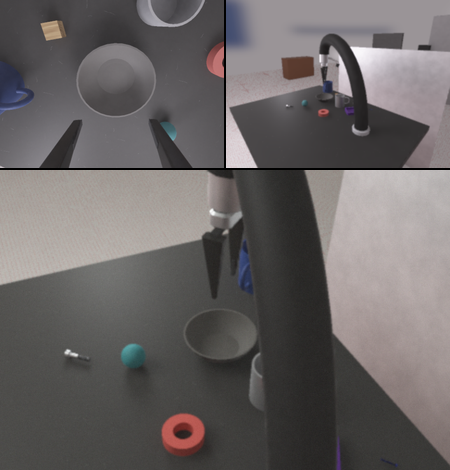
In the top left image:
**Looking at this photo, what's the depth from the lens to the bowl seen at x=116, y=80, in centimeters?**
Approx. 28.1 cm

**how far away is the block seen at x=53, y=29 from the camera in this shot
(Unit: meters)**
Approx. 0.227 m

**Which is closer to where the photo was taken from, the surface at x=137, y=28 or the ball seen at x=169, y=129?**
The surface at x=137, y=28

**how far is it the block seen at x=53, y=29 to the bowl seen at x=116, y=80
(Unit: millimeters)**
Approx. 135 mm

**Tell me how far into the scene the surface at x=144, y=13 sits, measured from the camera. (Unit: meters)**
Approx. 0.199 m

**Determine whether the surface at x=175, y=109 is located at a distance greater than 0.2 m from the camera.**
Yes

